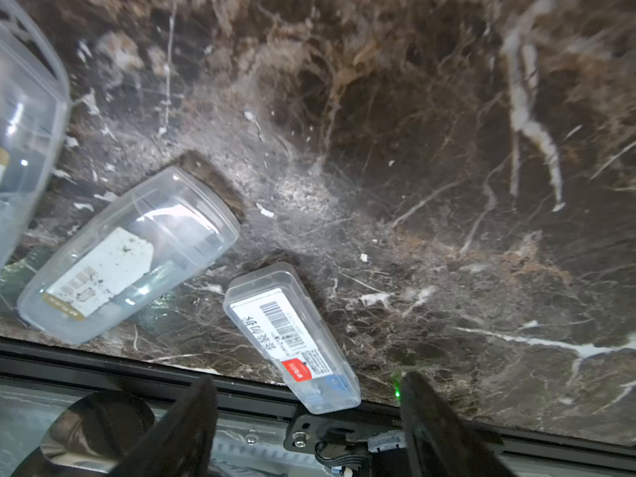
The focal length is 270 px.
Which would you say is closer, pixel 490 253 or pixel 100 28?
pixel 100 28

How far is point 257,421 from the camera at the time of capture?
241mm

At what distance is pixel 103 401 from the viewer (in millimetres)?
198

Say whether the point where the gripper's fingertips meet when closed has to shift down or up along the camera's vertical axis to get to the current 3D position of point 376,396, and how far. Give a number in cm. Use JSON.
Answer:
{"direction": "down", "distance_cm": 7.4}

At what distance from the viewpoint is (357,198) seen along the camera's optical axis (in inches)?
5.03

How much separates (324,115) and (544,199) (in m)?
0.110

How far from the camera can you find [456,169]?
0.398 feet

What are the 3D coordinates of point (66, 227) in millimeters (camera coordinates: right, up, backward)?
(-130, 5, -133)

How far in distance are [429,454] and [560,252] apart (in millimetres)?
128

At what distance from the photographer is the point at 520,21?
0.307ft

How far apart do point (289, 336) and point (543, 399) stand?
0.756ft

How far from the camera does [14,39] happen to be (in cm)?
8.7

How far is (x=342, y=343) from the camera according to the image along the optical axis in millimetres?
188

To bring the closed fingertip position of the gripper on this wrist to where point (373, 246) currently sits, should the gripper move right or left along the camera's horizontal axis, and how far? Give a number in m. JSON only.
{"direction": "right", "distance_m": 0.032}

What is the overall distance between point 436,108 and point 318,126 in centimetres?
4.7

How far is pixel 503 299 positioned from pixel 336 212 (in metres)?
0.118

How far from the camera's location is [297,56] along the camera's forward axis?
9.6 centimetres

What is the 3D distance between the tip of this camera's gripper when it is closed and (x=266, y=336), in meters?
0.064

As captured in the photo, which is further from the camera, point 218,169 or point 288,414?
point 288,414

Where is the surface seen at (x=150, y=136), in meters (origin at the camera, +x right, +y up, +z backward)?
(-0.071, 0.040, -0.110)

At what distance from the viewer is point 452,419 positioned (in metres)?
0.073

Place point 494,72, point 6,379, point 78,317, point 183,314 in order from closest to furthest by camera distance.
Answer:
point 494,72 < point 78,317 < point 183,314 < point 6,379

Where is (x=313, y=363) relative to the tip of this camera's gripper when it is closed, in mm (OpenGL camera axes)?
(0, -23, -73)

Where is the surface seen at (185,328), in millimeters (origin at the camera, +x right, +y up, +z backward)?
(-90, -57, -177)

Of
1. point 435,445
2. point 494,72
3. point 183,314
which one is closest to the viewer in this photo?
point 435,445

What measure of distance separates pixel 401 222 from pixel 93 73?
0.463 feet

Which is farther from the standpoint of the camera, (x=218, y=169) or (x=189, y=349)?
(x=189, y=349)
